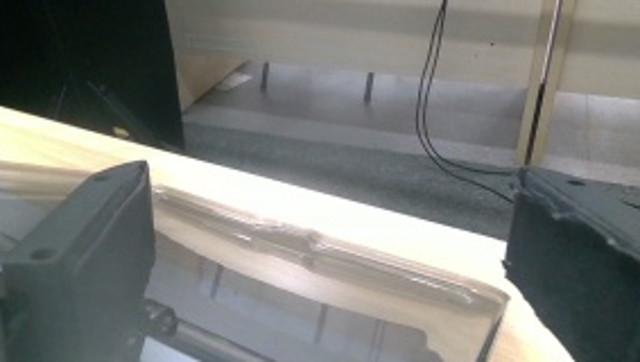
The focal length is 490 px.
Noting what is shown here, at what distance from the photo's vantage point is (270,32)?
1435 millimetres

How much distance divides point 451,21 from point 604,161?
60.7cm

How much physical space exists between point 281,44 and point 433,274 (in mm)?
1284

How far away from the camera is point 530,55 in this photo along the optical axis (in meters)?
1.194

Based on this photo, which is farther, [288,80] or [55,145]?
[288,80]

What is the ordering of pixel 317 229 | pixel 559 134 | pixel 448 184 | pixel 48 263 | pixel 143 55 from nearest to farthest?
pixel 48 263, pixel 317 229, pixel 143 55, pixel 448 184, pixel 559 134

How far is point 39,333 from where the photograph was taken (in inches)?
2.57

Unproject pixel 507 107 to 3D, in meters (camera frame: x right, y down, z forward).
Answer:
(0.610, -0.242, 1.642)

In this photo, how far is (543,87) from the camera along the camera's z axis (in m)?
1.228

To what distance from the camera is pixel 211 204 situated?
310 mm

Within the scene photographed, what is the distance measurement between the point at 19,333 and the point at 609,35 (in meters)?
1.291

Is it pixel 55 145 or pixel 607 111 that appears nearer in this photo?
pixel 55 145

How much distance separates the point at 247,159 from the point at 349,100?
46.5 cm

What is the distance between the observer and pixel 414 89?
180.7cm

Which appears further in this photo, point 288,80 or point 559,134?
point 288,80

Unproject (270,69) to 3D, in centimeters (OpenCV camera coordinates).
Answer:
(-21.2, -47.2, 204.7)

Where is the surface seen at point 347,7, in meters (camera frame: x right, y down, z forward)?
(0.070, -0.458, 1.288)

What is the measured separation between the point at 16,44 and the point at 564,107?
1.622 m

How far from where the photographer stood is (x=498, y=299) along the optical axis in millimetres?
234

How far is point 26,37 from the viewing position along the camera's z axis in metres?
1.236

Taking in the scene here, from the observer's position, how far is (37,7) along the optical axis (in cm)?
120.9

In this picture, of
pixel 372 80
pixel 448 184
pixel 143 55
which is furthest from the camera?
pixel 372 80

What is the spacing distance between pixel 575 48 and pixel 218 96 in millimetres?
1242
